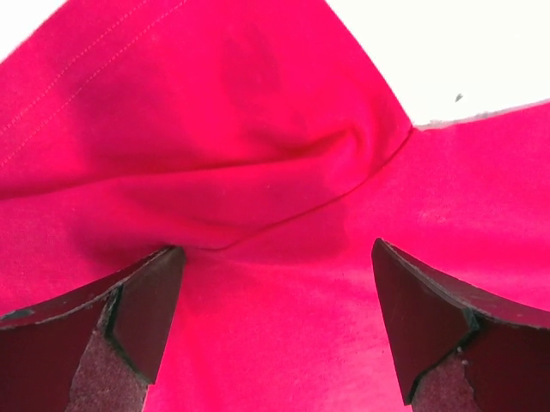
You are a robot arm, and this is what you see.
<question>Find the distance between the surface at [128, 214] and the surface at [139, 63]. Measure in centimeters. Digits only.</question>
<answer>5.8</answer>
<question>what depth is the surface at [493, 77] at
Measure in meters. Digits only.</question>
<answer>0.158</answer>
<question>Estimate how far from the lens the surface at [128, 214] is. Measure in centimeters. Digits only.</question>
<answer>13.7</answer>
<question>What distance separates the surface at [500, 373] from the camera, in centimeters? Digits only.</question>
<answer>6.3</answer>
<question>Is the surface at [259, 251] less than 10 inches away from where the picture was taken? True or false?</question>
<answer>True.</answer>
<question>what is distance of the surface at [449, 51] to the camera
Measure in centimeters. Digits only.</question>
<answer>15.0</answer>
